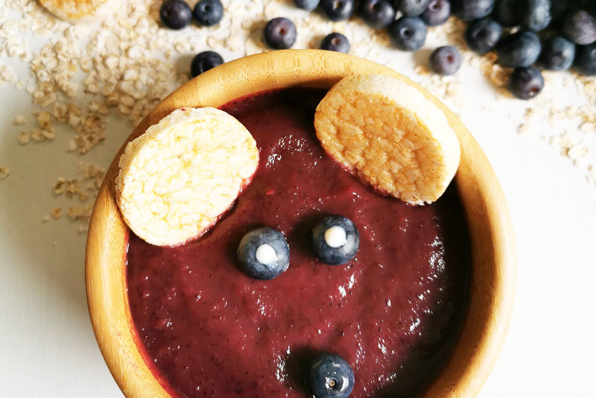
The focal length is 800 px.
Is the blueberry at (263, 253) located more distant from the camera compared to pixel (380, 2)? No
If you measured straight from the blueberry at (263, 253) to the round rice cake at (184, 174) with a ruler, what would you get? Use meters. Approx. 0.03 meters
What's the camera's distance to the round rice cake at (184, 174)? Use meters. Approx. 0.22 meters
How long would a straight line from pixel (286, 159) to pixel (142, 58) be? Use meters. Approx. 0.07 meters
Depth to pixel (274, 325), please. Use meters. Approx. 0.23 meters
What depth would a depth sensor at the camera report for pixel (142, 58)? Use meters. Approx. 0.27 meters
